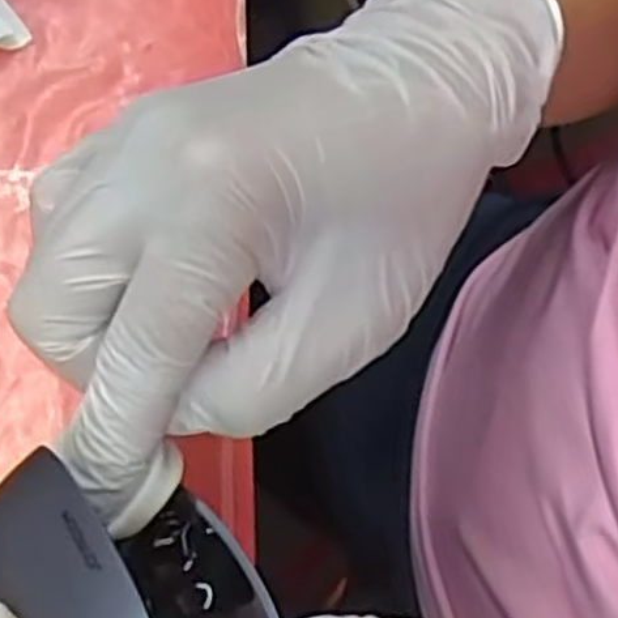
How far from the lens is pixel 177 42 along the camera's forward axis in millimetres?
338

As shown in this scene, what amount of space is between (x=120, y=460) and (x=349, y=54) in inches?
4.01

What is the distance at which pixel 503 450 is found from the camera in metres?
0.338

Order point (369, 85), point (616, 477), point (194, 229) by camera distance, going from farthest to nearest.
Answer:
point (616, 477) > point (369, 85) > point (194, 229)

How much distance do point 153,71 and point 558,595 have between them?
217mm

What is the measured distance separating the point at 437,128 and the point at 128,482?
0.098 meters

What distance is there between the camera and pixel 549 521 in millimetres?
316

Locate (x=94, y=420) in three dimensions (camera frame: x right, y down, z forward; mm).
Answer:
(-44, 23, 195)

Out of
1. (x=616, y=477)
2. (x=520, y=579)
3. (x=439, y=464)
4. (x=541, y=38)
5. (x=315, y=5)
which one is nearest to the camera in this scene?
(x=541, y=38)

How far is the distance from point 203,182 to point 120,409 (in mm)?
49

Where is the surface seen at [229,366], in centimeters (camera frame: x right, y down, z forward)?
(-1.6, 1.2, 19.8)

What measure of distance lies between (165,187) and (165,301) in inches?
0.87

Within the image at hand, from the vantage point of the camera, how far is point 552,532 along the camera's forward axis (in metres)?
0.316

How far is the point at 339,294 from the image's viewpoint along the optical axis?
197mm

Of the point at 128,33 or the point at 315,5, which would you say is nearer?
the point at 128,33

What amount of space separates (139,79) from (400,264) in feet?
0.543

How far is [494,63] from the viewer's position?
22.7 centimetres

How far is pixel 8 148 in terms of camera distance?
12.11 inches

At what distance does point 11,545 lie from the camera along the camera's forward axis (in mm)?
181

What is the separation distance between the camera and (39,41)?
329mm

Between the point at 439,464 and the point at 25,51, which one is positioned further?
the point at 439,464

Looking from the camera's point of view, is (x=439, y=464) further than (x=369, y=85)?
Yes

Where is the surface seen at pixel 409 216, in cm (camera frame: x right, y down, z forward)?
(2.0, -1.9, 20.0)
